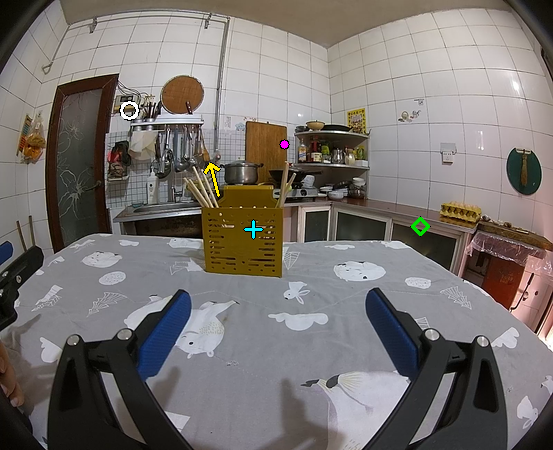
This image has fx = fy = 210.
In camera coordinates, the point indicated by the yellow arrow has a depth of 5.4 ft.
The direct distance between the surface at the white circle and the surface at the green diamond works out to 7.2 ft.
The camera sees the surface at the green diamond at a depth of 3.4 ft.
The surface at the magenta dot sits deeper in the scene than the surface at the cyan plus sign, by 5.2 ft.
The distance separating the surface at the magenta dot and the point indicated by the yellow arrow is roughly 2.5 ft.
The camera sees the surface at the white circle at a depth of 3.9 ft.
